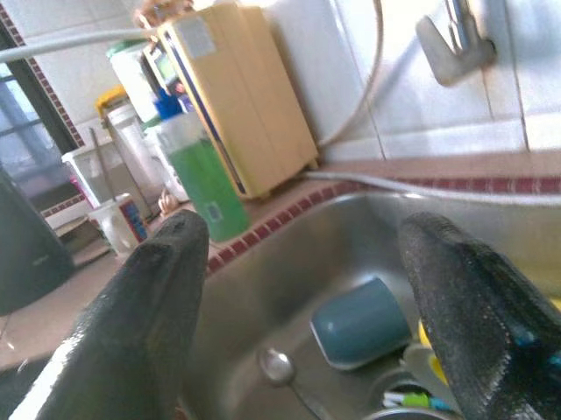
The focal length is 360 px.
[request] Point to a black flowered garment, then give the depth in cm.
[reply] Not visible.
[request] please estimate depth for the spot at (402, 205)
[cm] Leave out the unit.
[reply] 41.2
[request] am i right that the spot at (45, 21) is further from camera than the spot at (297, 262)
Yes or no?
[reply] Yes.
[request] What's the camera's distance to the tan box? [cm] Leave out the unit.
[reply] 51.1
